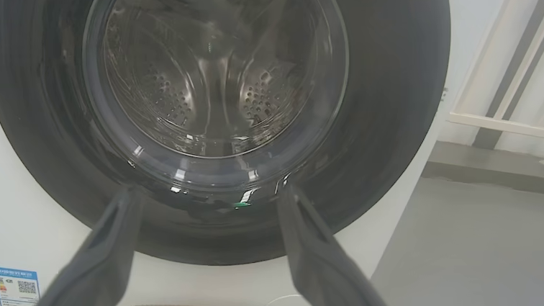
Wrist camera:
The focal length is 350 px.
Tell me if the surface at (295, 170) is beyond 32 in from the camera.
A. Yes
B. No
B
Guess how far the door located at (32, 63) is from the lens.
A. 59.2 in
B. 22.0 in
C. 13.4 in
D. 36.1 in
C
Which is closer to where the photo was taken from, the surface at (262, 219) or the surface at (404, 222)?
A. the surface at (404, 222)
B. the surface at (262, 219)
B
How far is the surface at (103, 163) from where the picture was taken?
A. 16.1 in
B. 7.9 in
A
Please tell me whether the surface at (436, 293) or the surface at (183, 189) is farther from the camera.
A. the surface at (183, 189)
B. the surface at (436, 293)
B
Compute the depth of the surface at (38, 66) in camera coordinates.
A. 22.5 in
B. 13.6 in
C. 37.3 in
B
